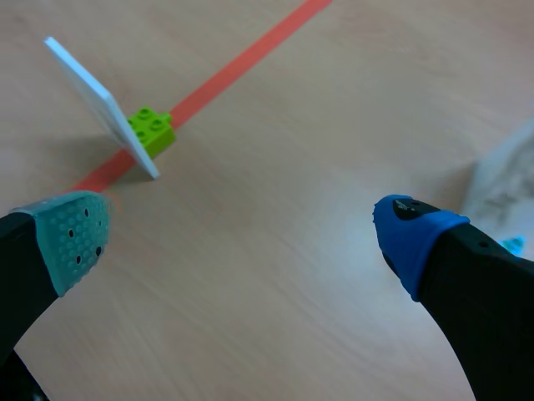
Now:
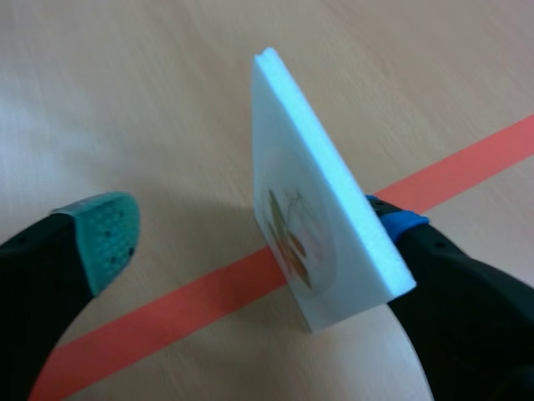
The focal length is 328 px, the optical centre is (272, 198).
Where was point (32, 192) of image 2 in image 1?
out of view
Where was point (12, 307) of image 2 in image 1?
on the gripper
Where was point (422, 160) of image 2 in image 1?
[201, 79]
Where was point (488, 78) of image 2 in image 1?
[234, 22]
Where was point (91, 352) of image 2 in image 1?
hidden
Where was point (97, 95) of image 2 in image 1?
out of view
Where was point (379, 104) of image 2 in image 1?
[172, 56]
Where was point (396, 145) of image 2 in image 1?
[185, 75]
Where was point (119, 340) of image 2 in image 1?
hidden
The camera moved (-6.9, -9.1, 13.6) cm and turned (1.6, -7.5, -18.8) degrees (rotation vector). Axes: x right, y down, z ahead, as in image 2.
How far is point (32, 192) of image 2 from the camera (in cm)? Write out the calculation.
Match in image 1: out of view, so can't triangulate
Depth by eye ≈ 17.0 cm
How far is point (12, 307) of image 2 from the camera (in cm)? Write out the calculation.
Match in image 1: it moves with the camera, so can't triangulate
Depth by eye ≈ 8.2 cm
